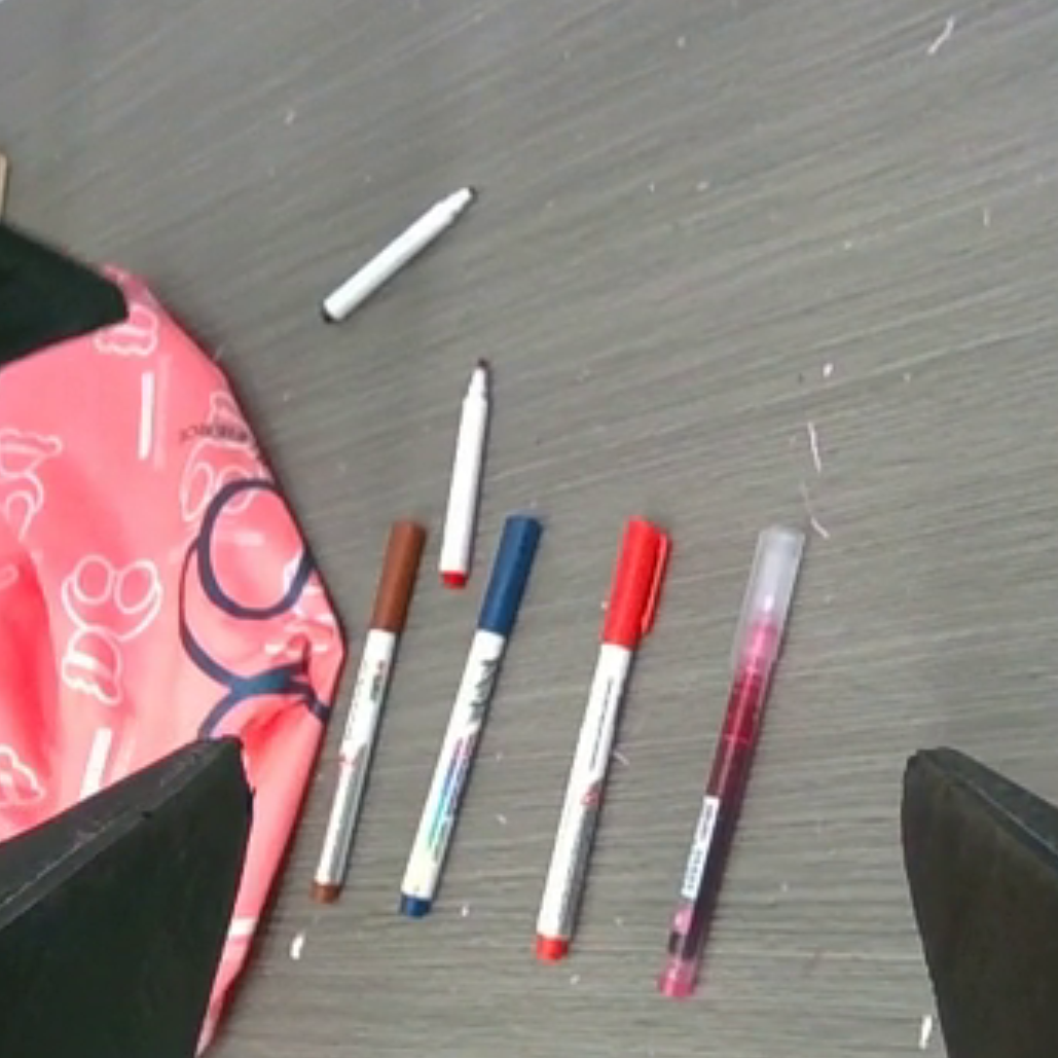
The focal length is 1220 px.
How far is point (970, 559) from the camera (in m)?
0.336
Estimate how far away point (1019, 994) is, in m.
0.109
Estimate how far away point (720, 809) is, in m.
0.354
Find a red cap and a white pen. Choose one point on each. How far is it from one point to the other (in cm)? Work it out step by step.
Red cap: pixel (643, 553), depth ≈ 38.7 cm
White pen: pixel (414, 239), depth ≈ 48.7 cm
Difference across the image ≈ 15.9 cm
Depth difference = 48.7 - 38.7 = 10.0 cm
Distance = √(difference across the image² + depth difference²) = √(15.9² + 10.0²) = 18.8 cm
